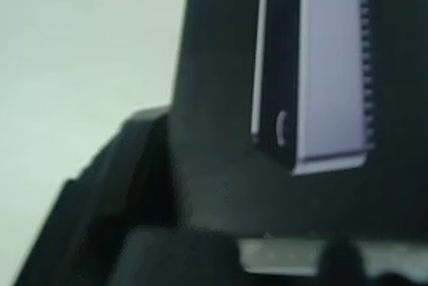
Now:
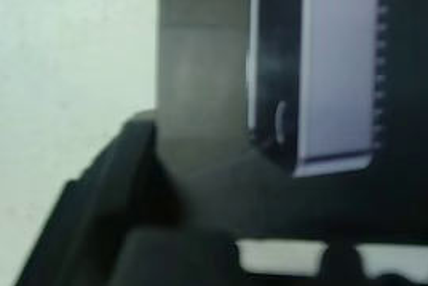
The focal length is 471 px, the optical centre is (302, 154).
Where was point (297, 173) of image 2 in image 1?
[296, 171]
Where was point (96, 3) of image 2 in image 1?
[145, 91]
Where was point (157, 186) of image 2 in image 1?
on the gripper
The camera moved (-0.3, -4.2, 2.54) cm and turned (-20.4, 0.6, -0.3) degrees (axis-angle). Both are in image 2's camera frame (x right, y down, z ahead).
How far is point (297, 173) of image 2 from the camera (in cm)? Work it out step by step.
In image 1: (296, 171)
Lens distortion: small
Without the rotation = (296, 171) rotated by (20.4, -0.6, 0.3) degrees = (291, -2)
Shift in y = -2 - 173 = -175 px
Pixels from centre = -2 - 154 = -156 px
Depth = (focal length × move down - pixels from centre × move ahead) / shift = (471 × (-4.2) - (-156) × 2.54) / (-175) = (-1978.2 - (-396.24)) / (-175) = -1581.96 / (-175) = 9.0 cm
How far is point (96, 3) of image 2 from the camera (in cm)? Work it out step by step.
In image 1: (145, 91)
Lens distortion: small
Without the rotation = (145, 91) rotated by (20.4, -0.6, 0.3) degrees = (121, -98)
Shift in y = -98 - 3 = -101 px
Pixels from centre = -98 - 154 = -252 px
Depth = (focal length × move down - pixels from centre × move ahead) / shift = (471 × (-4.2) - (-252) × 2.54) / (-101) = (-1978.2 - (-640.08)) / (-101) = -1338.12 / (-101) = 13.2 cm
